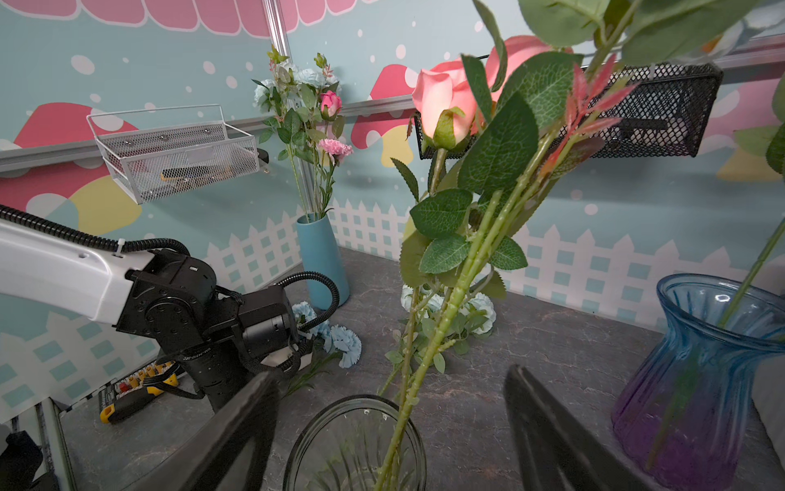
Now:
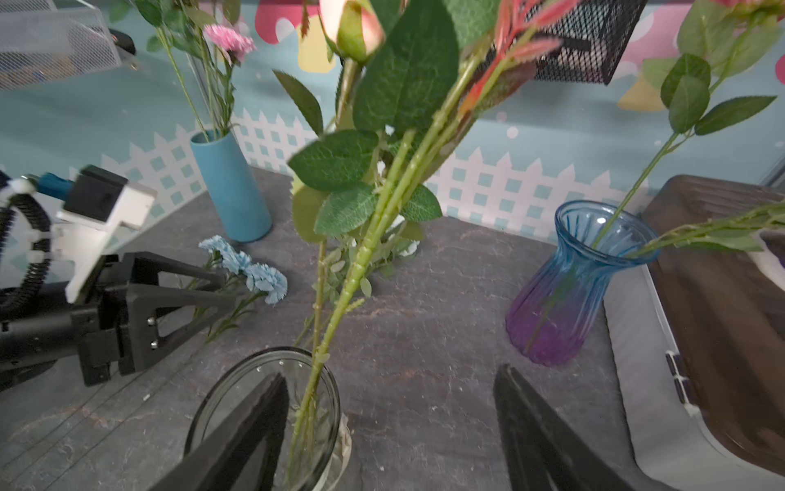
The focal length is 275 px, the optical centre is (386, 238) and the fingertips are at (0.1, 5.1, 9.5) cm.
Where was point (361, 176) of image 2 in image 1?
[456, 228]
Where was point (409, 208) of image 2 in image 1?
[496, 257]
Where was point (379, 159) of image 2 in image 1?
[468, 219]
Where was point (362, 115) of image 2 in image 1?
[464, 178]
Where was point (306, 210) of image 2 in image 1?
[409, 257]
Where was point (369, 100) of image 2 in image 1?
[471, 167]
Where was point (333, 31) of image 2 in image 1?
[431, 130]
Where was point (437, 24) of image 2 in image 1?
[522, 115]
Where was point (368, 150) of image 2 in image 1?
[463, 207]
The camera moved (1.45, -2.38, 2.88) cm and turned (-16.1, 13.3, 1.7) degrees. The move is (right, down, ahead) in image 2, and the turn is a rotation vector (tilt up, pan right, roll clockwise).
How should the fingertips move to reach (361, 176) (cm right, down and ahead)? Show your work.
Same point in image 1: (456, 228)
Lens distortion: small
With the camera's turn undone = (456, 228) rotated by (16.1, -13.3, -1.7) degrees = (391, 148)
Disparity in x = 391 - 361 = 30 px
Pixels from centre = 391 - 386 = 5 px
Depth = (focal length * move right - pixels from centre * move ahead) / disparity = (275 * 1.45 - 5 * 2.88) / 30 = (398.75 - 14.4) / 30 = 384.35 / 30 = 12.8 cm
Right of the camera: about -1.2 cm
Down from the camera: about -2.7 cm
From the fingertips = (right, down, depth) - fingertips = (-1.2, -2.7, 12.8) - (0.1, 5.1, 9.5) = (-1.3, -7.8, 3.3) cm
Between the fingers? no
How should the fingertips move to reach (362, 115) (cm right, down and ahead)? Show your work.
Same point in image 1: (464, 178)
Lens distortion: small
With the camera's turn undone = (464, 178) rotated by (16.1, -13.3, -1.7) degrees = (399, 92)
Disparity in x = 399 - 362 = 37 px
Pixels from centre = 399 - 386 = 13 px
Depth = (focal length * move right - pixels from centre * move ahead) / disparity = (275 * 1.45 - 13 * 2.88) / 37 = (398.75 - 37.44) / 37 = 361.31 / 37 = 9.8 cm
Right of the camera: about -0.9 cm
Down from the camera: about -4.1 cm
From the fingertips = (right, down, depth) - fingertips = (-0.9, -4.1, 9.8) - (0.1, 5.1, 9.5) = (-1.0, -9.2, 0.3) cm
Between the fingers? no
